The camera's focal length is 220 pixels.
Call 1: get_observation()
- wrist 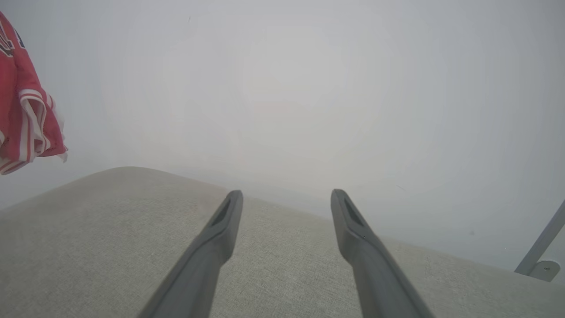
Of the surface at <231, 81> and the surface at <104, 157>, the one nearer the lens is the surface at <231, 81>.
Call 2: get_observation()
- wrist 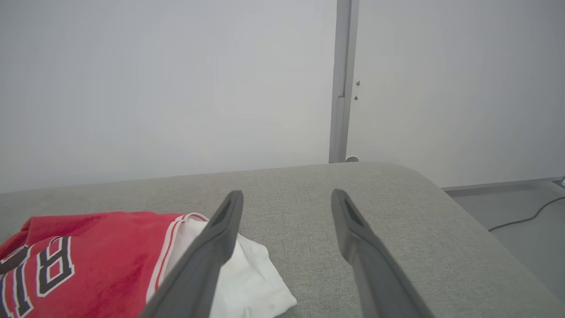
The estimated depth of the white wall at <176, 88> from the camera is fifty-two centimetres.
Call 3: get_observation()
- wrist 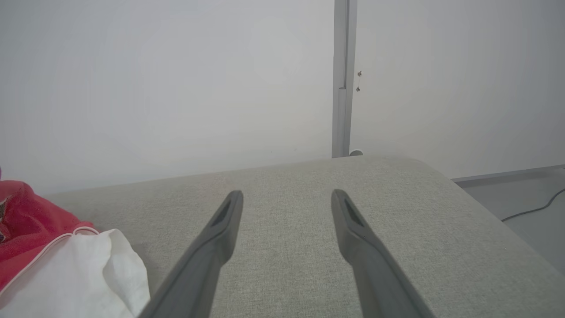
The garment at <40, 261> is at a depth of nineteen centimetres.
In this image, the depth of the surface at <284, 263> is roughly twenty-three centimetres.
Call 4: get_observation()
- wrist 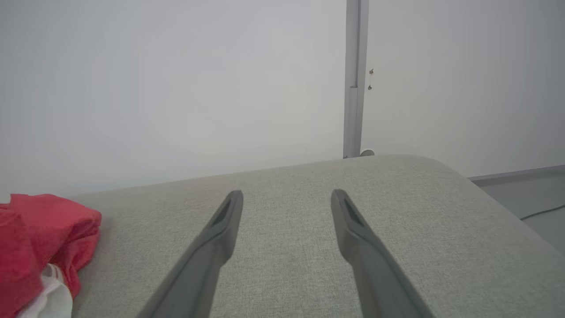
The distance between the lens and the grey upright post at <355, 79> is fifty-five centimetres.
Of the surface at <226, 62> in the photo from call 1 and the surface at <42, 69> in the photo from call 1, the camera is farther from the surface at <42, 69> in the photo from call 1.
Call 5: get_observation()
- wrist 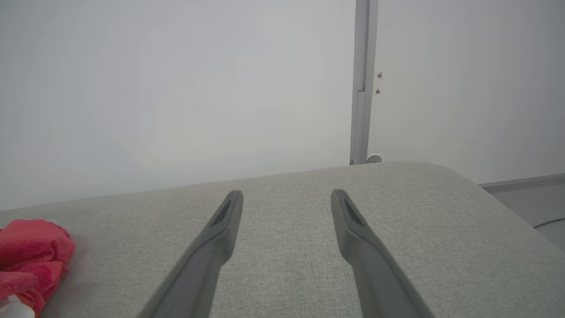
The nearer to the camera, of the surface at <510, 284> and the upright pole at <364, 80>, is the surface at <510, 284>.
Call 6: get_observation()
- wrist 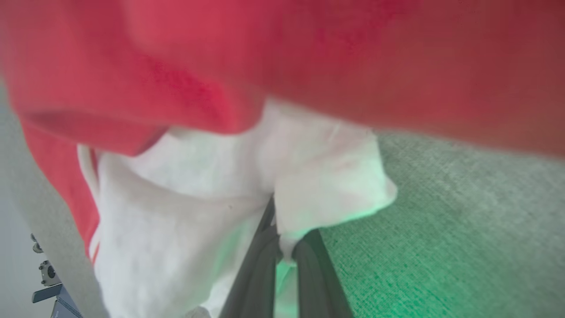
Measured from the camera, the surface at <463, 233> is eight centimetres away.
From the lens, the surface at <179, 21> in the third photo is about forty-five centimetres away.
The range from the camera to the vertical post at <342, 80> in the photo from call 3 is fifty-six centimetres.
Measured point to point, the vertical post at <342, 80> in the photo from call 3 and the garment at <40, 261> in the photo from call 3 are sixty-one centimetres apart.
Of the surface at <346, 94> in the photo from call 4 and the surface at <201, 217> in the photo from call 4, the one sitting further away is the surface at <346, 94> in the photo from call 4.
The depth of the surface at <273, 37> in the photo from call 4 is forty-seven centimetres.
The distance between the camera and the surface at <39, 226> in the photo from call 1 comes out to thirty-four centimetres.
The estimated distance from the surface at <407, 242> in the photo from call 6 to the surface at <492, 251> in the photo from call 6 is three centimetres.
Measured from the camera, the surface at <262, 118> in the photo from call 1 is fifty-two centimetres away.
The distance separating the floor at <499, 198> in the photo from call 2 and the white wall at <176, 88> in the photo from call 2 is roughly one hundred eighteen centimetres.
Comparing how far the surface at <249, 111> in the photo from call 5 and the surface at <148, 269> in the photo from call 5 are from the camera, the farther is the surface at <249, 111> in the photo from call 5.
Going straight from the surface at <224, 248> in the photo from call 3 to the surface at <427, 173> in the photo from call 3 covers forty-two centimetres.
